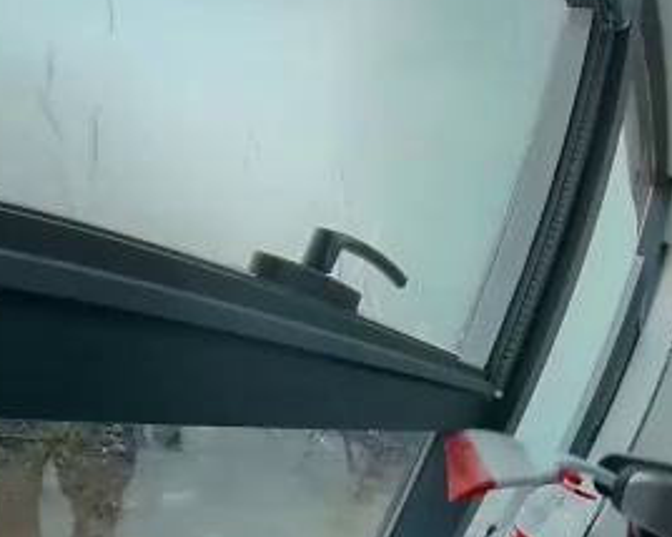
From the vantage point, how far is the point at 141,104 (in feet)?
0.80

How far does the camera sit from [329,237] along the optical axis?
0.34m

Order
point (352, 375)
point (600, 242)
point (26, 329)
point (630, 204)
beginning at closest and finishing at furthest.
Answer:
point (26, 329), point (352, 375), point (600, 242), point (630, 204)

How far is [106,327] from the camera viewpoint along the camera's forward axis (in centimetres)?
18.5

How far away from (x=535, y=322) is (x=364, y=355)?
41.2cm

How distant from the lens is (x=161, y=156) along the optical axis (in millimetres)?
258

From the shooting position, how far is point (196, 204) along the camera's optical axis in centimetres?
27.9

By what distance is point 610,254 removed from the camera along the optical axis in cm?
132.4

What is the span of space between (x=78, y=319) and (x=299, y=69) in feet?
0.86

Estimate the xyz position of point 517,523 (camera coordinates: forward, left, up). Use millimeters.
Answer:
(1118, -712, -906)

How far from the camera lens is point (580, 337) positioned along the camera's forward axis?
1.28 meters

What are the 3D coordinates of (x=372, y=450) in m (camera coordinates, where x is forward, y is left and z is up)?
(0.554, -0.061, -0.287)

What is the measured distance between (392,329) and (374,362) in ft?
0.20

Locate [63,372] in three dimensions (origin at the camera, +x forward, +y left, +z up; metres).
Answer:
(0.170, 0.145, -0.046)

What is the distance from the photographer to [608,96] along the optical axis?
0.64 metres

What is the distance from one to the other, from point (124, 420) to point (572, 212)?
705mm

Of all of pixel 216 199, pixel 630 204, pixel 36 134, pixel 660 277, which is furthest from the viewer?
pixel 660 277

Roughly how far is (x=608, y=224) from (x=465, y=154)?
985 millimetres

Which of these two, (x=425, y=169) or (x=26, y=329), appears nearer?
(x=26, y=329)

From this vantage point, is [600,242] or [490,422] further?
[600,242]

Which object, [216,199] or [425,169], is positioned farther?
[425,169]

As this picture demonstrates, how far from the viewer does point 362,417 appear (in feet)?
1.16

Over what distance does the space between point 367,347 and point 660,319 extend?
129.46 inches
